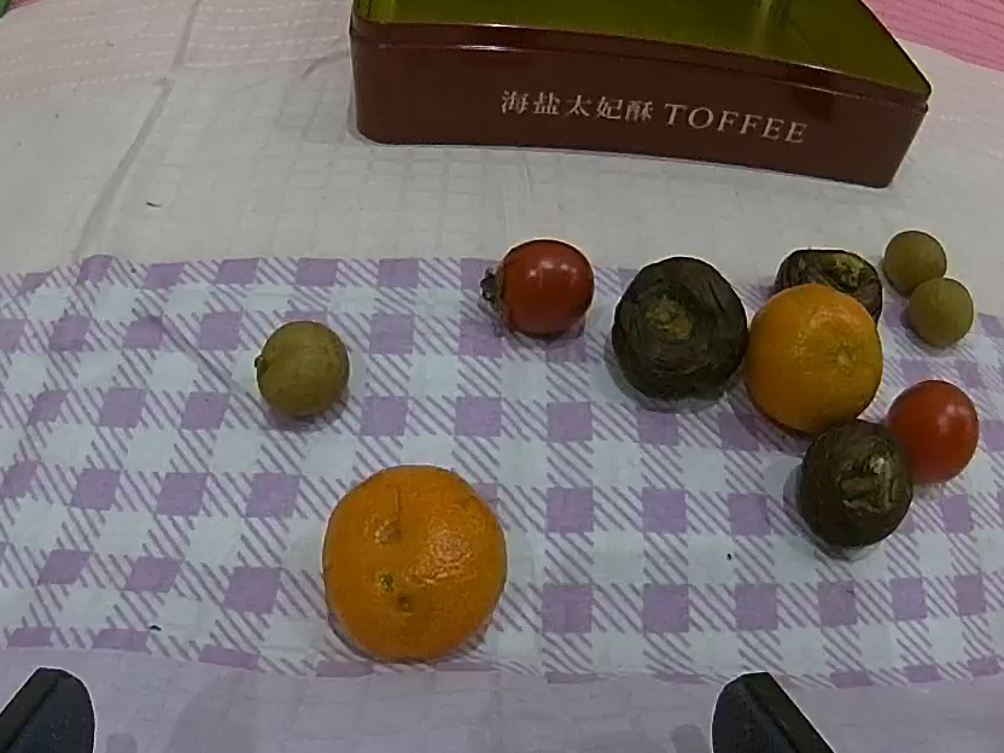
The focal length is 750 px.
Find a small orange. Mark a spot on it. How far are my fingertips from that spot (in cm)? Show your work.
Where the fingertips would meet: pixel (399, 651), depth: about 13.1 cm
Small orange: pixel (414, 554), depth: about 15.0 cm
Ahead = object depth - fingertip depth = 15.0 - 13.1 = 1.9 cm
Right of the fingertips: about 0.3 cm
Down from the fingertips: about -1.5 cm
Distance = sqrt(ahead^2 + right^2 + down^2) = sqrt(1.9^2 + 0.3^2 + (-1.5)^2) = 2.4 cm
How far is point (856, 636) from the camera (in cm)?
16.8
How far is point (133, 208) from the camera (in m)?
0.249
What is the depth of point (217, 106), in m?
0.279
